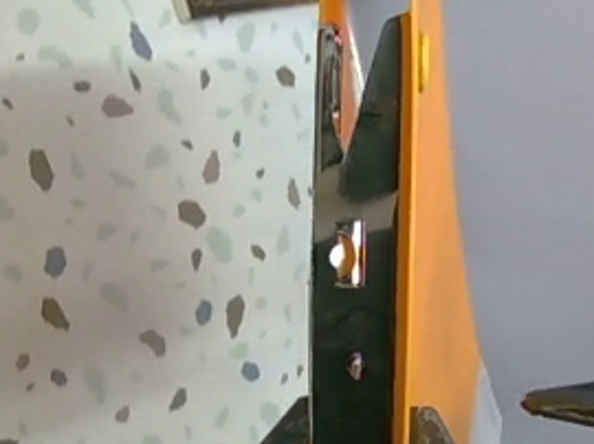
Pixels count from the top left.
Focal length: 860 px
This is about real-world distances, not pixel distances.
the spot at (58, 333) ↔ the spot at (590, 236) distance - 0.393 m
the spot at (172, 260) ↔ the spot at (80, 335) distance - 0.074 m
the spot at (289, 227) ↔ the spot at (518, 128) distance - 0.203 m
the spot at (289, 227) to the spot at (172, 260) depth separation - 0.082 m
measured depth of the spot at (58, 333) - 0.436 m
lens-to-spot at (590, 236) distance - 0.630 m
